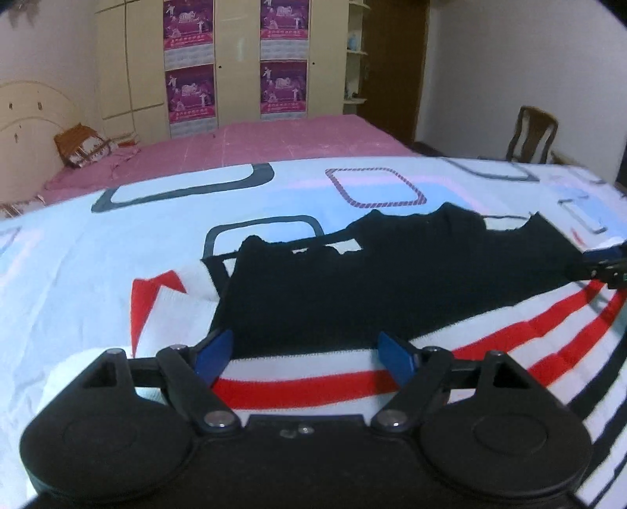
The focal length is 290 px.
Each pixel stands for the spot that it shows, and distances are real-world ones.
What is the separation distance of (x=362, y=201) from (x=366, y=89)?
2.850m

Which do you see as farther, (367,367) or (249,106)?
(249,106)

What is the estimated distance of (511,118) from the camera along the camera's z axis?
5.906 ft

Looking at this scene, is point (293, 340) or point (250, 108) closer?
point (293, 340)

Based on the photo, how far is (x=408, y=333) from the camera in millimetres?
155

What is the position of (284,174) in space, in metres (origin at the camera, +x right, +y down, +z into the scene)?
(-0.031, -0.115, 0.353)

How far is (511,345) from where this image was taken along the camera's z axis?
0.472 feet

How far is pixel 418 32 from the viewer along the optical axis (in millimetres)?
2207

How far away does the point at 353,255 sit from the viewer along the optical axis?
0.217m

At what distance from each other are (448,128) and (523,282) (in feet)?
10.179

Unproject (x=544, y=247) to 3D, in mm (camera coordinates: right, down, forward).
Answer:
(251, -19, 234)

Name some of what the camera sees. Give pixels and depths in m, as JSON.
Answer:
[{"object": "patterned bed cover", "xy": [98, 255], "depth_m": 0.210}, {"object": "sweater", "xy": [392, 298], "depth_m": 0.178}]

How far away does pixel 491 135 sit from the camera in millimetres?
2076

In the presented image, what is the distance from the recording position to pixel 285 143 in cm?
124.1

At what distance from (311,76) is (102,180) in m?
1.784

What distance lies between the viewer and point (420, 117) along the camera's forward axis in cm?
289.2

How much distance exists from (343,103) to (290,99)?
19.52 inches
